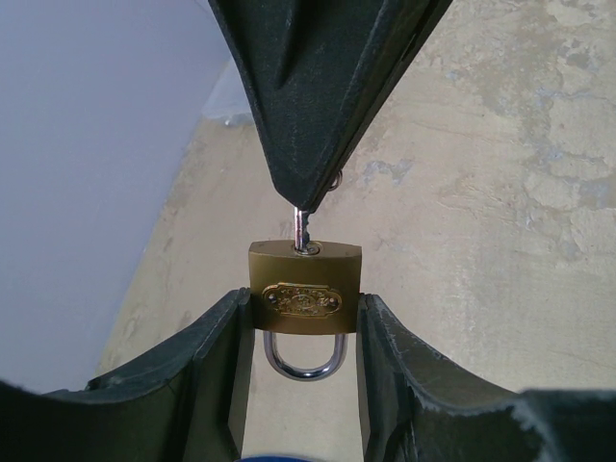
**Which of these two is further from the camera: the spot at (248,52), the spot at (577,97)?**
I'd go with the spot at (577,97).

**How far away from the viewer does the spot at (153,295) sit? Round it.**
59 cm or so.

**From where this photo was taken, how far away is the spot at (524,318)? Round it.**
Roughly 26 cm from the viewpoint.

